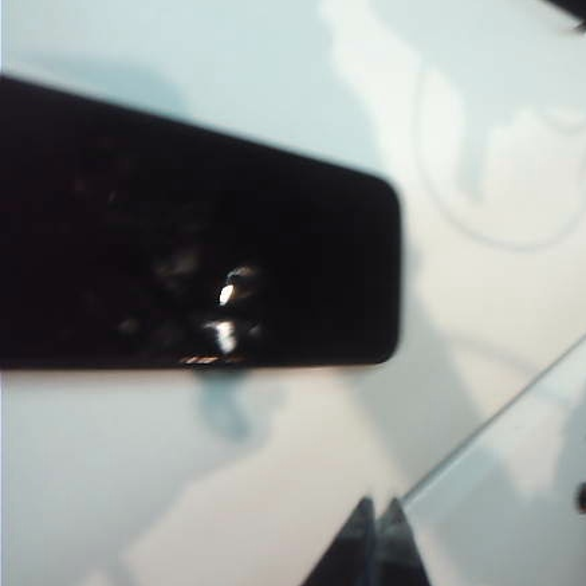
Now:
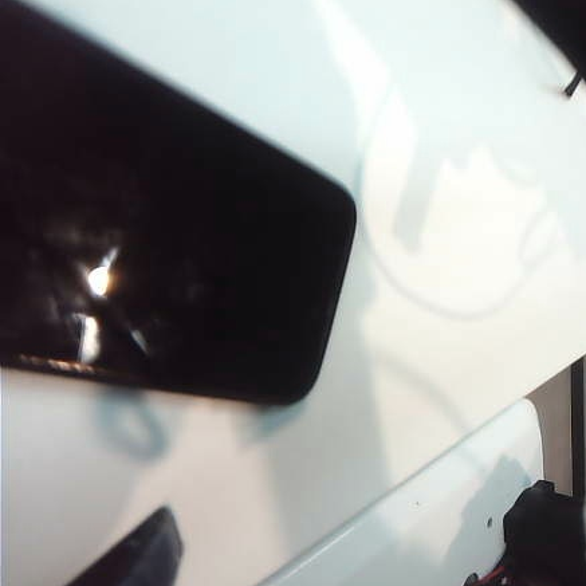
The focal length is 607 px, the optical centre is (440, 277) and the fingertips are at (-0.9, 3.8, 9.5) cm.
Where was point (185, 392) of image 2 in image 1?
[288, 365]
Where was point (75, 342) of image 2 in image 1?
[214, 342]
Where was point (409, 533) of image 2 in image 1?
[516, 453]
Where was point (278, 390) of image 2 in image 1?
[368, 353]
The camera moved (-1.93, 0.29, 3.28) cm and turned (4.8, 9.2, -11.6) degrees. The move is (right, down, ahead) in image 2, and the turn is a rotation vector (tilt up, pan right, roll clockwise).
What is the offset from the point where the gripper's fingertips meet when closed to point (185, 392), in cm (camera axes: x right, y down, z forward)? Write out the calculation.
In image 1: (288, 365)
Lens distortion: small, but the parallax is too slight for a reliable depth
Depth ≈ 17.1 cm
Right of the camera = (x − centre x) × depth ÷ focal length = (185 − 440) × 17.1 ÷ 607 = -7.2 cm
Down from the camera = (y − centre y) × depth ÷ focal length = (392 − 277) × 17.1 ÷ 607 = 3.2 cm
Offset = (right, down, depth) − fingertips = (-7.2, 3.2, 17.1) − (-0.9, 3.8, 9.5) = (-6.3, -0.6, 7.6) cm
Is that point where the fingertips would close? no
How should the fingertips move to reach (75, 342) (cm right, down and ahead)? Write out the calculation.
In image 1: (214, 342)
Lens distortion: small
With the camera's turn undone = (214, 342) rotated by (-4.8, -9.2, 11.6) degrees = (78, 339)
Parallax in x = 78 − 75 = 3 px, too small to triangulate
Depth ≈ 14.5 cm
Right of the camera = (x − centre x) × depth ÷ focal length = (75 − 440) × 14.5 ÷ 607 = -8.7 cm
Down from the camera = (y − centre y) × depth ÷ focal length = (342 − 277) × 14.5 ÷ 607 = 1.6 cm
Offset = (right, down, depth) − fingertips = (-8.7, 1.6, 14.5) − (-0.9, 3.8, 9.5) = (-7.8, -2.2, 5.0) cm
Is that point where the fingertips would close? no
